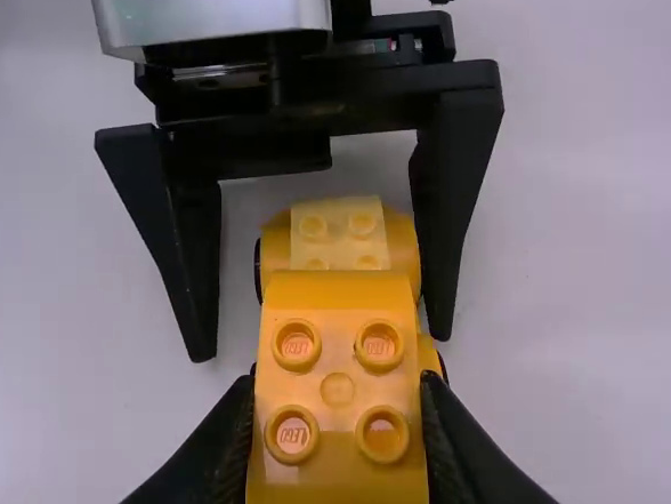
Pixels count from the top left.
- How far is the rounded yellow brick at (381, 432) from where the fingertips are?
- I estimate 16 millimeters.
